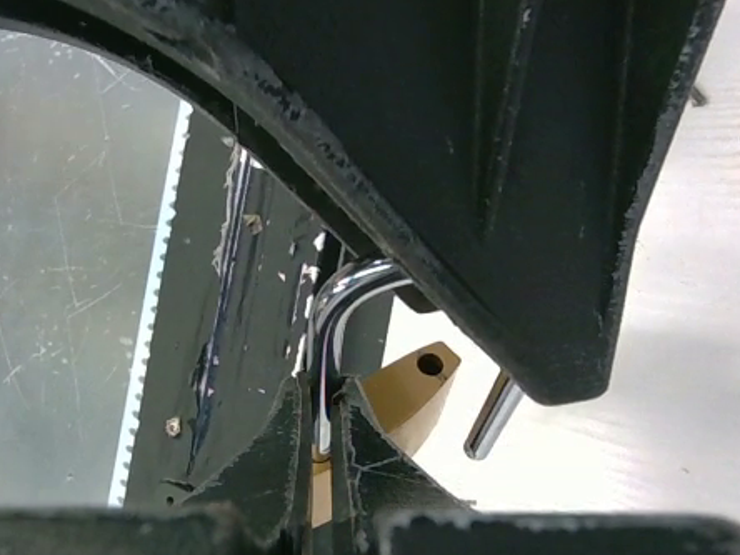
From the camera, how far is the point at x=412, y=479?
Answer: 0.09 metres
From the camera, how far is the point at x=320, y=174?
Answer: 0.08 metres
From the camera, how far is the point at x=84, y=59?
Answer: 0.46 metres
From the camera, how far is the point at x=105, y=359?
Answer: 0.41 metres
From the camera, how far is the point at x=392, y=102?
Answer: 0.08 metres
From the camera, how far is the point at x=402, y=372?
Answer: 0.18 metres
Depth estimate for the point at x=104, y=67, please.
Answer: 0.45 metres
